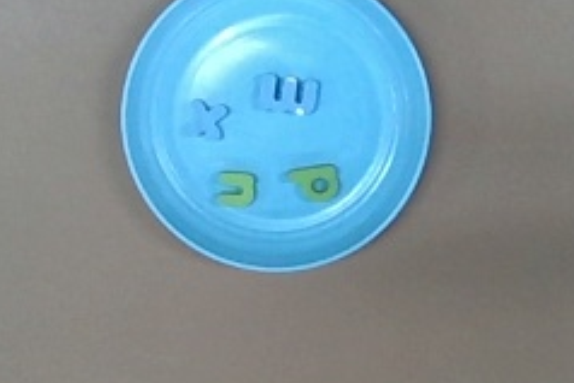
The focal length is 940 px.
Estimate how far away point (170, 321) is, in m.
0.644
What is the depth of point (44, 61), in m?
0.621
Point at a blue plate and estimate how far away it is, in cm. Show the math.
Location: (273, 99)
Edges: (121, 118), (430, 118)
Apparent size = 430 − 121 = 309 px
Real size ≈ 19.9 cm
Depth = focal length × real size ÷ apparent size = 940 × 19.9 ÷ 309 = 60.5 cm
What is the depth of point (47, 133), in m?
0.627
